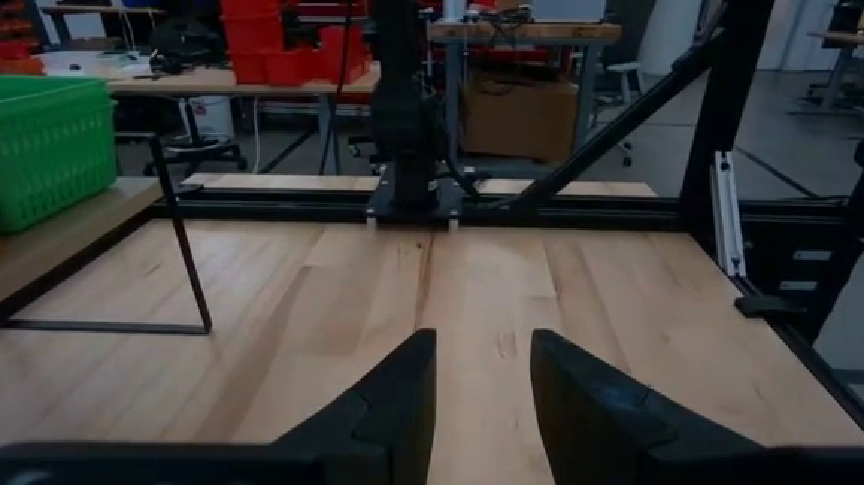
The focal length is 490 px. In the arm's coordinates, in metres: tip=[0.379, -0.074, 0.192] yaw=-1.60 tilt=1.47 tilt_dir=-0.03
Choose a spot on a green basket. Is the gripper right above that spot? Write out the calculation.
Green basket: at (42, 117)
Going straight down, the gripper lands: below the picture
Error right in the picture ≈ -0.232 m
Error up in the picture ≈ 0.181 m
Picture right, in the arm's axes = (cos(yaw), sin(yaw)) = (cos(-1.60), sin(-1.60)) = (-0.029, -1.000)
Picture up, in the arm's axes = (-sin(yaw), cos(yaw)) = (1.000, -0.029)
Move = error right · picture right + error up · picture up = -0.232 · (-0.029, -1.000) + 0.181 · (1.000, -0.029) = (0.188, 0.227) m
Goal = tip + move = (0.379, -0.074) + (0.188, 0.227) = (0.567, 0.153) m
Distance to move = √(0.188² + 0.227²) = 0.295 m
Lined up (within 0.02 m)? 0.295 ≥ 0.02, so no
